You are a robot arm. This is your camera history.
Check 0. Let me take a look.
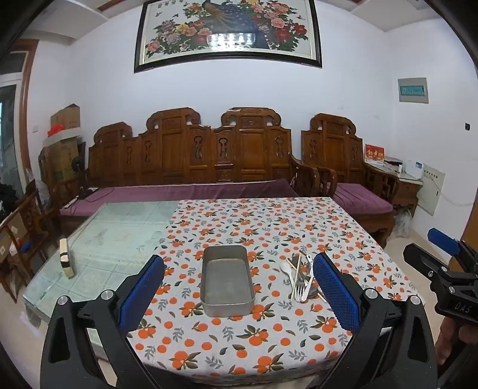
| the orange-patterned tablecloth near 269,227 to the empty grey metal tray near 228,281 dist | 1 foot |
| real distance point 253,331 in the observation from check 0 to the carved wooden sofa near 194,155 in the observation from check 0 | 5 feet |
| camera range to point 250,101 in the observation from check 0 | 5 feet |
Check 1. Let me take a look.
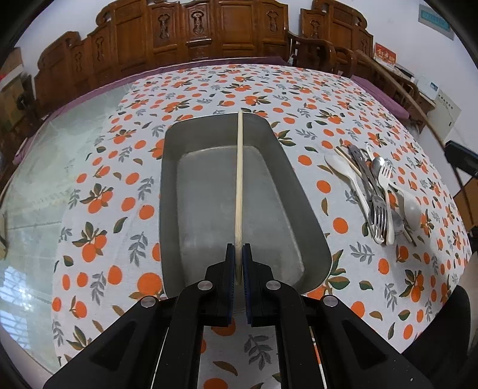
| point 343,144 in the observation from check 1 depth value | 1 foot |
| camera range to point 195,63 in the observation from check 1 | 3 feet |
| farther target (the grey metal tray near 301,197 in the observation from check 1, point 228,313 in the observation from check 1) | The grey metal tray near 301,197 in the observation from check 1 |
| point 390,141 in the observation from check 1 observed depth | 1 foot |
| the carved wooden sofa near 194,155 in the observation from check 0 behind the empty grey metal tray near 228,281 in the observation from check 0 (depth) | 3 feet |
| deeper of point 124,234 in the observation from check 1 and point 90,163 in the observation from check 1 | Point 90,163 in the observation from check 1 |
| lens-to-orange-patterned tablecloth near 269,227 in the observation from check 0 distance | 2 feet |
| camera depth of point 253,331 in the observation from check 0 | 1 foot |
